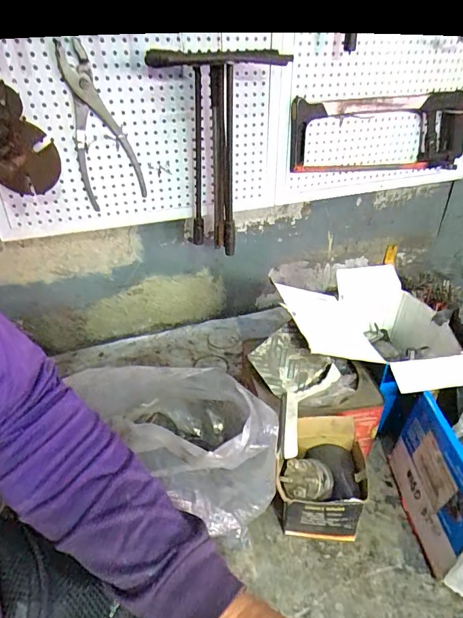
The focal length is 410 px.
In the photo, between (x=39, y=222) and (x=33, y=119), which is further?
(x=39, y=222)

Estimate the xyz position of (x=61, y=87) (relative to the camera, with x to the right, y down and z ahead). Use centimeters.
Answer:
(-25.0, -32.5, 60.8)

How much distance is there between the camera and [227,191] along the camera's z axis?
677 millimetres

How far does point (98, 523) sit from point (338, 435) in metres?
0.348

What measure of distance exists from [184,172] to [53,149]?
0.216m

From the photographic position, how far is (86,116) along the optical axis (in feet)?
2.090

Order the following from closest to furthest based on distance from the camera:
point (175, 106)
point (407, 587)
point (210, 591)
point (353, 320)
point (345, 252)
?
point (210, 591), point (407, 587), point (175, 106), point (353, 320), point (345, 252)

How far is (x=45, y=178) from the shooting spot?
0.660 m

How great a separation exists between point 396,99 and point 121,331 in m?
0.718

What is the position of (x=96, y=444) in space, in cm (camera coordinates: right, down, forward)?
(-11.1, 11.2, 34.3)

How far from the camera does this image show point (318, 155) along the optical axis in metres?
0.801

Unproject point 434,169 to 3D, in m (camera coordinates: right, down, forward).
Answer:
(0.441, -0.304, 0.902)

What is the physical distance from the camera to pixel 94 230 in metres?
0.756

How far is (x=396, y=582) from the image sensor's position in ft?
1.624

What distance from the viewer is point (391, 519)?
55.7 centimetres

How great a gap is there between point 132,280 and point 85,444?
55.5 centimetres

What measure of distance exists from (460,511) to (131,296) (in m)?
0.676

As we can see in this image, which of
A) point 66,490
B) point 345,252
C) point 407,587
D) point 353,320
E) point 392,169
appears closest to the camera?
point 66,490

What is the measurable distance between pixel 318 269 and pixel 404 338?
12.81 inches

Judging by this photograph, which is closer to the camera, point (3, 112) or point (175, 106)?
point (3, 112)

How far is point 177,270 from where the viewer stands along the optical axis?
879 mm

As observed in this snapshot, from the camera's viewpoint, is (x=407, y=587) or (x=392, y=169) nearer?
(x=407, y=587)

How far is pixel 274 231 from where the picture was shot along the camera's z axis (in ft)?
3.002
